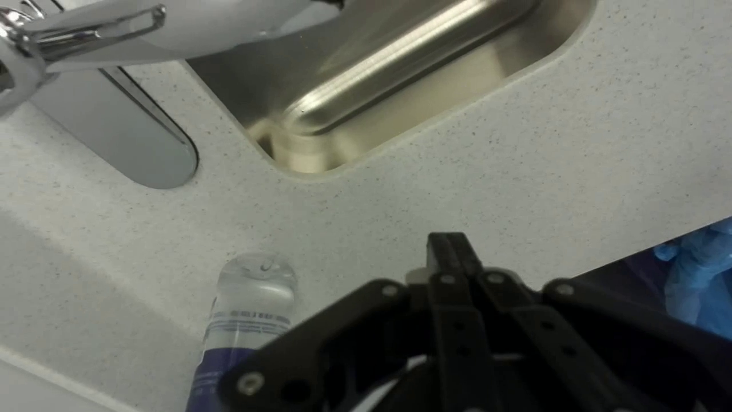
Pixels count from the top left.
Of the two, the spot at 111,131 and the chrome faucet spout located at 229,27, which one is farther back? the spot at 111,131
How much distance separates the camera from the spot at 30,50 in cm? 14.0 cm
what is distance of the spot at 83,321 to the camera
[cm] 36.0 cm
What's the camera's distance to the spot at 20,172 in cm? 32.6 cm
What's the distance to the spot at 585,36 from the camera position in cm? 29.3 cm
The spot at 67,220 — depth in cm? 35.6 cm
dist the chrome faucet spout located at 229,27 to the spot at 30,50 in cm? 6.6 cm
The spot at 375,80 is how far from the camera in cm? 43.0 cm
